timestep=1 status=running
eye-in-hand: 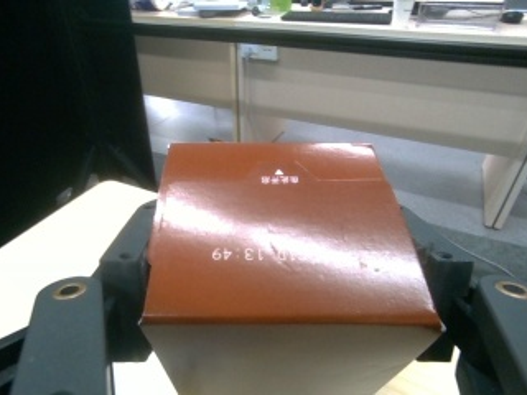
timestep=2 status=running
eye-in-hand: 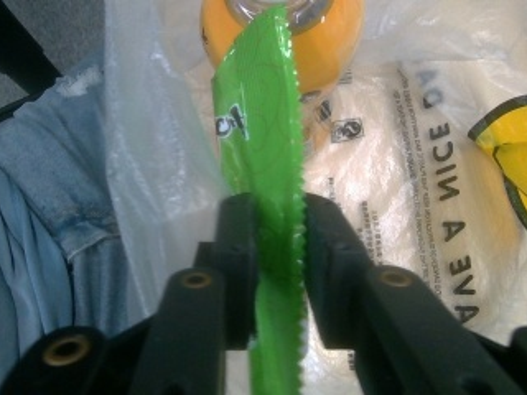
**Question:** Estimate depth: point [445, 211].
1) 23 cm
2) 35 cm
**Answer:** 1

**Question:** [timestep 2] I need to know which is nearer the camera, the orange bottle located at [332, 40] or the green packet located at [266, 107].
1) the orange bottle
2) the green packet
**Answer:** 2

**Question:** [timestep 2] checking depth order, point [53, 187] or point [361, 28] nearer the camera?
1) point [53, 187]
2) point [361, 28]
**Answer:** 2

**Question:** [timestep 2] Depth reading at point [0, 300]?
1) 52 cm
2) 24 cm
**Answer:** 2

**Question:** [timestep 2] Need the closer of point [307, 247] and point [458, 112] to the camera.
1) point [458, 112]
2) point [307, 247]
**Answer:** 2

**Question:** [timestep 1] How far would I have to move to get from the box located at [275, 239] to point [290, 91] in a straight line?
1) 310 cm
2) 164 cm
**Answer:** 2

